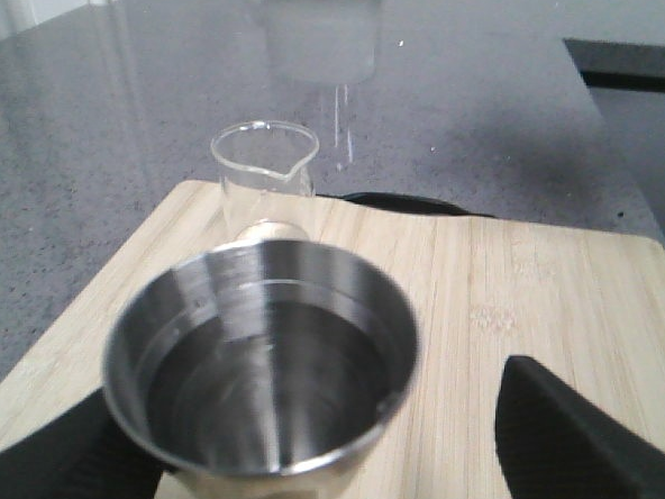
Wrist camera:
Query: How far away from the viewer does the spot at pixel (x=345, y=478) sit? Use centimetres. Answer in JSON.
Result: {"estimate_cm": 10}
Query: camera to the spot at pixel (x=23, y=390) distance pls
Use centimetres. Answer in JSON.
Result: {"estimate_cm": 22}
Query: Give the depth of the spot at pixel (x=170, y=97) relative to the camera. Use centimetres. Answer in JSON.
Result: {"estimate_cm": 50}
